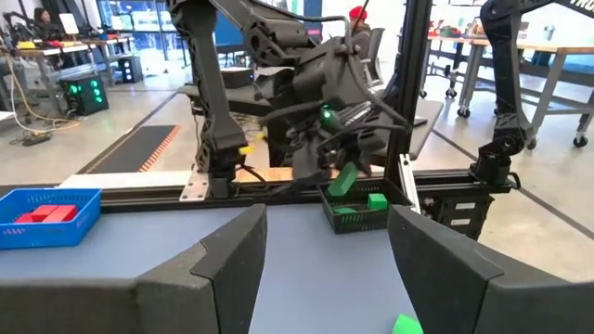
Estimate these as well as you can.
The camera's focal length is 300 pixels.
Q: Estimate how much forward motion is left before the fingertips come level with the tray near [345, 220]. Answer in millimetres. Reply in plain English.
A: The tray near [345, 220]: 369 millimeters.
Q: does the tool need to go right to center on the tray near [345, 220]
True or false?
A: True.
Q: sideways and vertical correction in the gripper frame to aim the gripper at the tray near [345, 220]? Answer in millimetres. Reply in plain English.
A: Move the gripper 69 millimeters right and 208 millimeters down.
